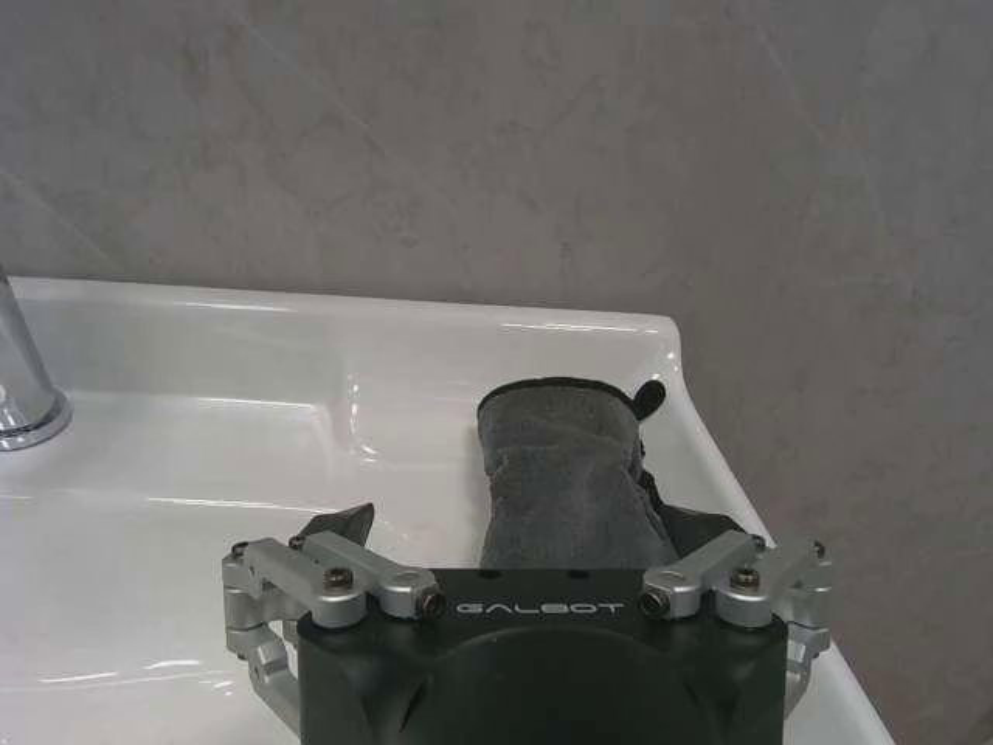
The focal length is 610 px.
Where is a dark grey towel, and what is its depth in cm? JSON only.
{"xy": [559, 467], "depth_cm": 29.2}
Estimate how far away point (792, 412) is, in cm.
48.3
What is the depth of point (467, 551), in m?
0.313
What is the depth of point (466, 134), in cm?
35.4
